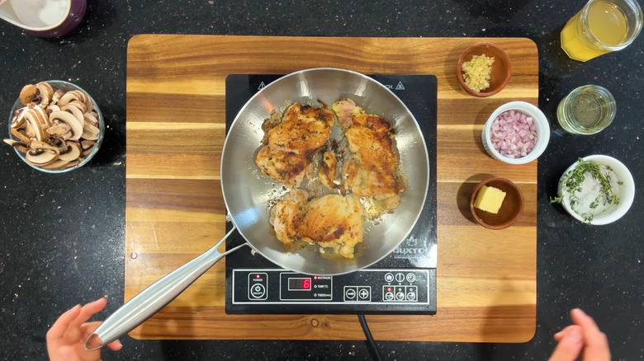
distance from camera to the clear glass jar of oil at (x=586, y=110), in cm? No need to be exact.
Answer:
about 78 cm
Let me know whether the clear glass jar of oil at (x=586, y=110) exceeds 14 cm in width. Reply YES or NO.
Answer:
NO
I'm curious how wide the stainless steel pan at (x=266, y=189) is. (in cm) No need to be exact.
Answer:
about 27 cm
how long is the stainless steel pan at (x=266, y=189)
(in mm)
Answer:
about 551 mm
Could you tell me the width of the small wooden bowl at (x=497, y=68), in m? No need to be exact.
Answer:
about 0.08 m
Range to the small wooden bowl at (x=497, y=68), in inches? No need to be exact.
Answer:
about 30 in
